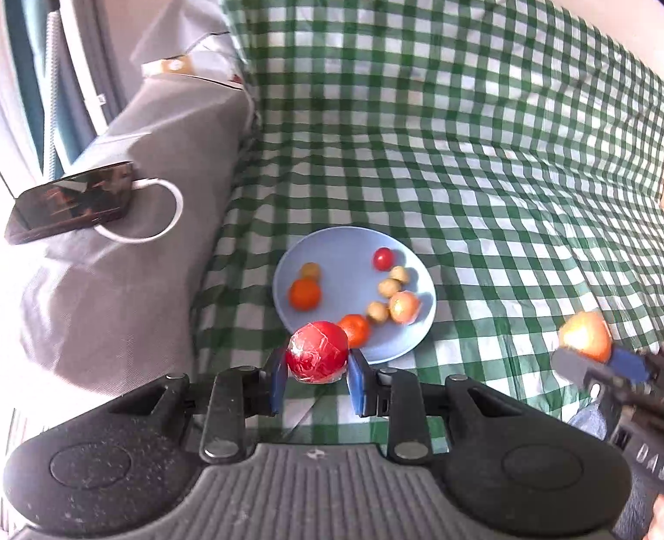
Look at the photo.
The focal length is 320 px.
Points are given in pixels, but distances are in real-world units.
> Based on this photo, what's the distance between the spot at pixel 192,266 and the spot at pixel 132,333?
10.8 centimetres
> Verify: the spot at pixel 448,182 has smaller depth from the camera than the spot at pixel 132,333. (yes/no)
no
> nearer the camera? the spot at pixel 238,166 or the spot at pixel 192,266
the spot at pixel 192,266
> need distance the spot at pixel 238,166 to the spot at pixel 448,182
38.8 centimetres
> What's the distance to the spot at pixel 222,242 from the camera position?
42.7 centimetres
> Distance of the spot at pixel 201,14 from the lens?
46.8 centimetres
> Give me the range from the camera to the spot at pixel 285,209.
48.0 centimetres
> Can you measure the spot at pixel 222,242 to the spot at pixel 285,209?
11.0 centimetres
